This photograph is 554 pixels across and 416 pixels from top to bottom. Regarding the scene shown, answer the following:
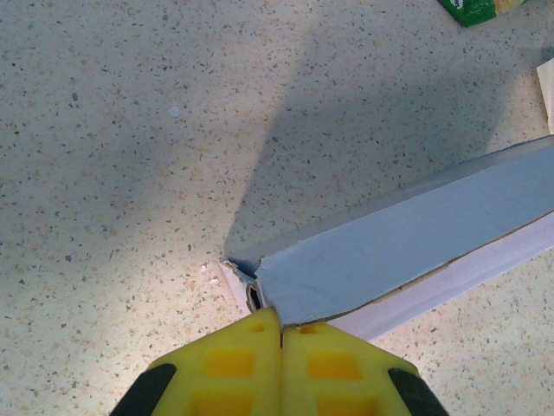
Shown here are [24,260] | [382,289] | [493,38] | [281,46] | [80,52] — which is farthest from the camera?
[493,38]

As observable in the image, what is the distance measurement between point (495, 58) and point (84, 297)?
0.381m

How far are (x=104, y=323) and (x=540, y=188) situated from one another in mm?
234

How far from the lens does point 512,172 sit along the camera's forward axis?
0.128 m

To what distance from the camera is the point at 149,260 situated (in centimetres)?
21.7

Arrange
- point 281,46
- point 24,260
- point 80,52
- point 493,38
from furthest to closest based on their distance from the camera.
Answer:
point 493,38 > point 281,46 > point 80,52 > point 24,260

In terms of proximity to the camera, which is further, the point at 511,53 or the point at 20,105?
the point at 511,53

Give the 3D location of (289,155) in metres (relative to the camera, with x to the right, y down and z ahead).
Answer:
(0.009, -0.038, 0.247)

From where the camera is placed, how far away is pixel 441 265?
0.099 m

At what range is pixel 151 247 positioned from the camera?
218 mm

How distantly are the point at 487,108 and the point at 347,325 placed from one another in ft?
0.935

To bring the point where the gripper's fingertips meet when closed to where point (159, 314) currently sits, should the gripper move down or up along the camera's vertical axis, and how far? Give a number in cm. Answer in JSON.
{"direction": "down", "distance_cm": 3.4}

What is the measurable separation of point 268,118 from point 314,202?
70 millimetres

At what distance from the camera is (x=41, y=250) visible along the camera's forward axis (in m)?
0.204

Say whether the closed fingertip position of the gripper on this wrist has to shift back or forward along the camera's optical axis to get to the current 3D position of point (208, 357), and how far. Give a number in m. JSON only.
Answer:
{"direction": "back", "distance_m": 0.025}

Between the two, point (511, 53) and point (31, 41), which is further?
point (511, 53)

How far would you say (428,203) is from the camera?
11.6 cm

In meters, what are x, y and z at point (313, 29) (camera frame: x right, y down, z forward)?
(0.029, -0.141, 0.266)

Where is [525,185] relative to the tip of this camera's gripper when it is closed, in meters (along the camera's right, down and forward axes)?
(0.091, -0.042, 0.030)

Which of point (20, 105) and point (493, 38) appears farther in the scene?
point (493, 38)

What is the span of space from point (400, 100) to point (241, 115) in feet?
0.431

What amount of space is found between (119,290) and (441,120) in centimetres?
27.6

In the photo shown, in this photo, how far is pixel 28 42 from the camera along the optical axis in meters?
0.219

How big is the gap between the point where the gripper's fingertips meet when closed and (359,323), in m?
0.022

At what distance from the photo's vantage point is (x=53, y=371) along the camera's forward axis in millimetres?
197

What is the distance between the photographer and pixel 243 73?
24.8 cm

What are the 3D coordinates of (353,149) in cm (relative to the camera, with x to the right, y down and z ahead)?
(5.9, -4.4, 25.8)
